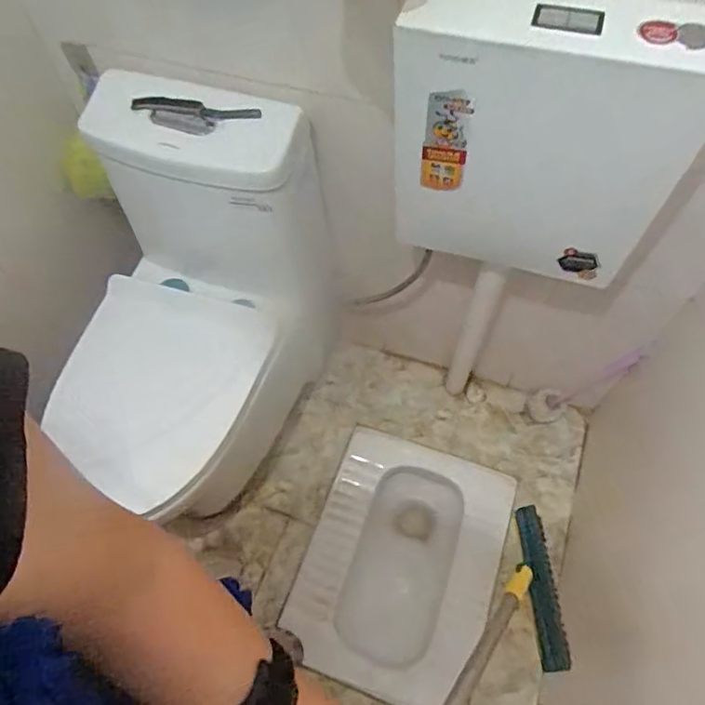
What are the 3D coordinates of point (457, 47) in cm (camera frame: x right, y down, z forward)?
(11.2, -32.6, 58.7)

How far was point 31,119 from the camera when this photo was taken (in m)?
1.006

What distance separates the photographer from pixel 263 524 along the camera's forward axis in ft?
4.068

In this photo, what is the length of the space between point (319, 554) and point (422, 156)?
34.19 inches

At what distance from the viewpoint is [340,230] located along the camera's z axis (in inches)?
39.40

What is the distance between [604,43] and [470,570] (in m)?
1.037

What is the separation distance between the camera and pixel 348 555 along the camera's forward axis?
1220 mm

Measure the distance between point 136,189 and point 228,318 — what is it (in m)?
0.264

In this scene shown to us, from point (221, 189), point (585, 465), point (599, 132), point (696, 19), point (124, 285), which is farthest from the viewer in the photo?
point (585, 465)

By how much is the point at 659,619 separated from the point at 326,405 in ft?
2.665

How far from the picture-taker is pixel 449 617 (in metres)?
1.177

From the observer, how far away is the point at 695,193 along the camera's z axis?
0.775 meters

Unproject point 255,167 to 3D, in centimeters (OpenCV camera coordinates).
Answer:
(-14.4, -27.3, 81.1)

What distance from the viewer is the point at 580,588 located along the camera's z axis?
1.135 meters

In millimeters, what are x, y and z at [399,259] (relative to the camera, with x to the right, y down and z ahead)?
(91, -180, 1064)

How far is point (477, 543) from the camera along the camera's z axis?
1.242m

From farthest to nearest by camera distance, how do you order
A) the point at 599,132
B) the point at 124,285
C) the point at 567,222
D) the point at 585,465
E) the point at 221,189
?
the point at 585,465 → the point at 124,285 → the point at 221,189 → the point at 567,222 → the point at 599,132

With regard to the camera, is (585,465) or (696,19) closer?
(696,19)

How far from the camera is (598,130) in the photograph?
0.644 m

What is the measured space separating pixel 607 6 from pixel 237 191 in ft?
1.778

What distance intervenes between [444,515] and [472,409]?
26.5cm

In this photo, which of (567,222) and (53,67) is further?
(53,67)
